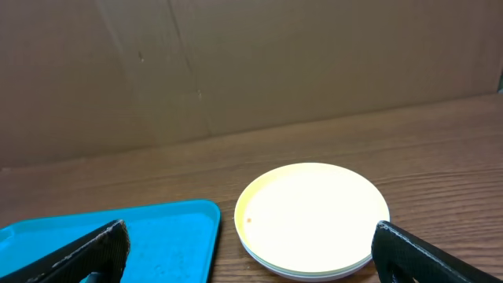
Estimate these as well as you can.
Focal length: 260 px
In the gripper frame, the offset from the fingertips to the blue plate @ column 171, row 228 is 11.5 centimeters to the left, 20.1 centimeters down and 21.4 centimeters forward.
